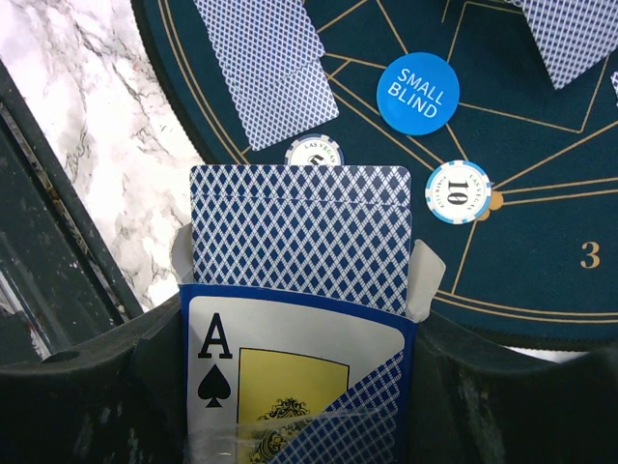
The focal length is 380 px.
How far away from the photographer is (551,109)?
22.8 centimetres

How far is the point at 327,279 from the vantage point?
99 millimetres

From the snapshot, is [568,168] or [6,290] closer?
[568,168]

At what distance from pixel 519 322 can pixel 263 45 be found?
9.69 inches

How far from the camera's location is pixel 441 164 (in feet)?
0.79

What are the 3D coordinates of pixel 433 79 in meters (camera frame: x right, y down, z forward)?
(0.075, -0.096, 0.233)

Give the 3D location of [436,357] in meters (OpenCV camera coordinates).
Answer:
(0.025, 0.024, 0.074)

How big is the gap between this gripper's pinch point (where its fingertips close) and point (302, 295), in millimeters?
50

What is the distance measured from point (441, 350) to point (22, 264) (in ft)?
1.12

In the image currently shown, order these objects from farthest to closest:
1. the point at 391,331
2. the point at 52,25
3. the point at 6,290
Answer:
1. the point at 6,290
2. the point at 52,25
3. the point at 391,331

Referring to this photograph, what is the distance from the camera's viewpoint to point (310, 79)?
0.25m

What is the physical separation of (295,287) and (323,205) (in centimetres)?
2.3

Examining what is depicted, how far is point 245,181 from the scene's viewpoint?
10.4cm

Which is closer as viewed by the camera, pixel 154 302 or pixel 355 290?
pixel 355 290

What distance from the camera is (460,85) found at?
0.23 metres

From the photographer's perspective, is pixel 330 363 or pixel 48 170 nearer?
pixel 330 363

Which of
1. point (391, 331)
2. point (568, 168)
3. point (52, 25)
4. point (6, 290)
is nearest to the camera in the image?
point (391, 331)

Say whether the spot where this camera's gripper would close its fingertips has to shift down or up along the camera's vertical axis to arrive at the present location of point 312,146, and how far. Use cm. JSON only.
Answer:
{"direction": "up", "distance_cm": 7.7}

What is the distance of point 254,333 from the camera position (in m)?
0.10

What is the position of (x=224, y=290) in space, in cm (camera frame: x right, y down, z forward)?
(-2.4, 1.5, 10.3)

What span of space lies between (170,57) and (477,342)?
0.27 metres

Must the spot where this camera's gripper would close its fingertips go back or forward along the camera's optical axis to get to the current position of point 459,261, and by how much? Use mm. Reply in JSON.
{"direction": "forward", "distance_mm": 95}

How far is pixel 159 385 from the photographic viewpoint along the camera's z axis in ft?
0.30

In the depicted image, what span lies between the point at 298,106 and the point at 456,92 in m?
0.10

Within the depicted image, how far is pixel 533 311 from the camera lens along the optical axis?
241 millimetres

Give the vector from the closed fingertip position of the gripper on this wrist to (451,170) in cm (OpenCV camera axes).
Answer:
(9.4, -6.0, 8.9)

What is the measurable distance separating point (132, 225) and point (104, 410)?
0.24 m
